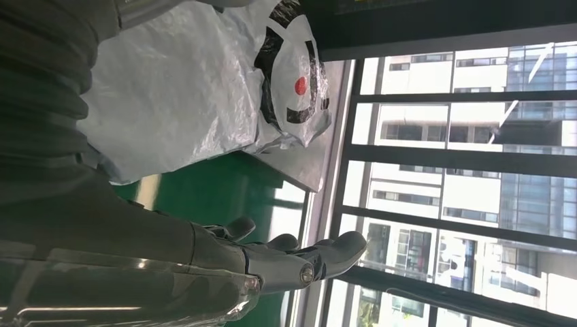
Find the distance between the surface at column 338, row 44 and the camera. Approximately 38.1 centimeters.
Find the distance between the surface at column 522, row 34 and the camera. Approximately 29.7 centimeters.
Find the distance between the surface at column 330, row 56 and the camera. Approximately 39.6 centimeters.
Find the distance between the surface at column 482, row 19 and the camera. Approximately 30.8 centimeters.
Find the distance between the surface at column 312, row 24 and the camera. Approximately 40.3 centimeters.
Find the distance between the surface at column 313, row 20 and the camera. Approximately 40.4 centimeters.
